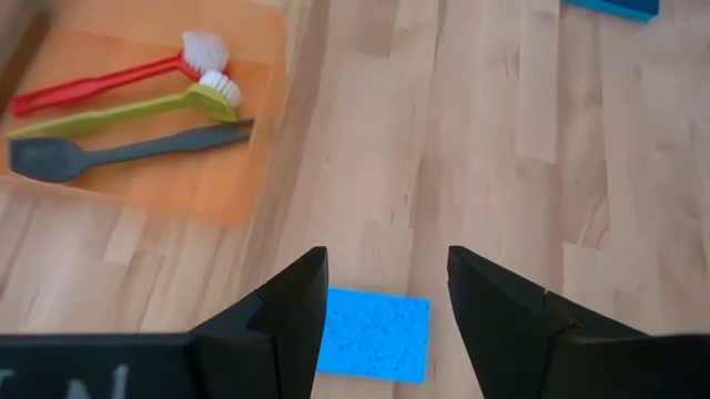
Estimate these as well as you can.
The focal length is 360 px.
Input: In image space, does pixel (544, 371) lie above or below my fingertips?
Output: Below.
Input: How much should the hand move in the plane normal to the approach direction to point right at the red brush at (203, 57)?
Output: Left 14.8 centimetres / up 6.9 centimetres.
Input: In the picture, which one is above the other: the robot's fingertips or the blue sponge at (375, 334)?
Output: The robot's fingertips.
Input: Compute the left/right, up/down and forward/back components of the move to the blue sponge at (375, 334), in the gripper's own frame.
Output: Right 0.3 centimetres / down 13.6 centimetres / forward 13.1 centimetres.
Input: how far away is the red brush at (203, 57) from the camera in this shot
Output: 31.6 centimetres.
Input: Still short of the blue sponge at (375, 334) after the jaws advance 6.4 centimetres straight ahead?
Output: Yes.
